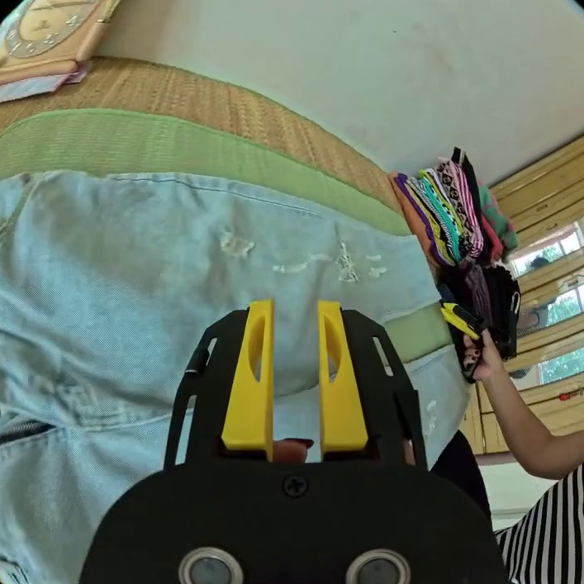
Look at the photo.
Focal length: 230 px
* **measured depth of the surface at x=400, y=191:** 40.9 in.
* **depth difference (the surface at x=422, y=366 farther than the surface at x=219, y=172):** 6.7 in.
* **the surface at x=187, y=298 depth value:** 10.3 in.
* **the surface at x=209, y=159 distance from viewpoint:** 15.2 in.
